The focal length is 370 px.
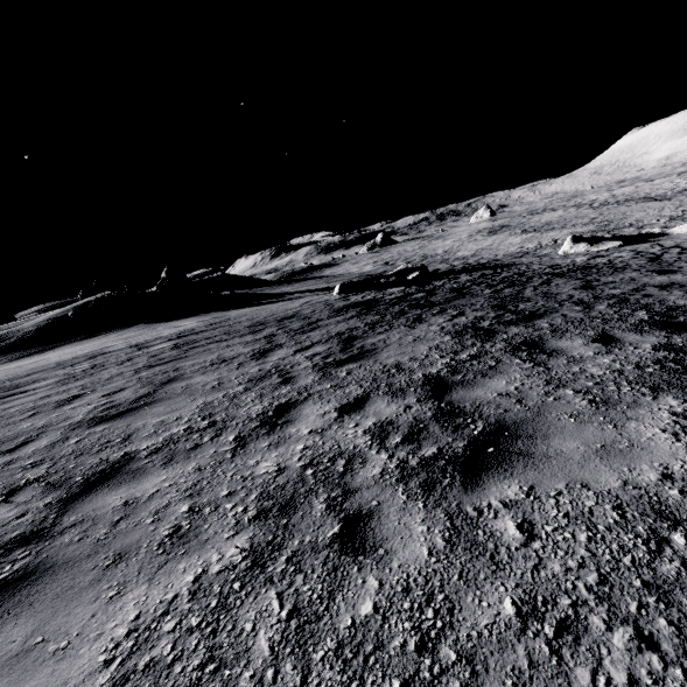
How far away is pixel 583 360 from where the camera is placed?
5.11 meters

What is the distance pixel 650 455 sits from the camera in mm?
2924

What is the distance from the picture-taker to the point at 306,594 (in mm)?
2233

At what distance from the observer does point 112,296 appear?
29.3 metres

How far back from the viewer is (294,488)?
3.32 meters

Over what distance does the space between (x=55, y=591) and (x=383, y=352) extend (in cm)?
564

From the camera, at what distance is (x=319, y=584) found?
2.28 metres

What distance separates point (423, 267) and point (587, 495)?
80.7ft

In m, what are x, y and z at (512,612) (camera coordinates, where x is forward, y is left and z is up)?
(1.92, -0.84, -1.34)

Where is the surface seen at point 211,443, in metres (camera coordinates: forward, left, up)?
(4.53, 1.60, -1.21)

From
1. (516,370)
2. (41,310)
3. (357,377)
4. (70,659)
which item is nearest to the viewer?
(70,659)

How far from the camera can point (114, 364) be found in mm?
11749

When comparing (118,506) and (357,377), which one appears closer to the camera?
(118,506)

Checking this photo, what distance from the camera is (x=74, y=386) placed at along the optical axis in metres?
9.45

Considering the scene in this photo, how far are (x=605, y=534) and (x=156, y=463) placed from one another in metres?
4.19

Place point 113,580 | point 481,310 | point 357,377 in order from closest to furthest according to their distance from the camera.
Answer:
point 113,580
point 357,377
point 481,310

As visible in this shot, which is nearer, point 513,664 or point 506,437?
point 513,664

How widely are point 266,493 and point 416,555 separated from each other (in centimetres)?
147

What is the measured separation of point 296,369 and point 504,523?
513 cm

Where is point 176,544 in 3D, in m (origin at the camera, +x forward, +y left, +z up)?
(2.87, 1.27, -1.52)

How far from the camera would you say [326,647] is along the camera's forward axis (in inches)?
75.1

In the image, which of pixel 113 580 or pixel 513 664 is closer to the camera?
pixel 513 664

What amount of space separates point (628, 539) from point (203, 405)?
5455 mm
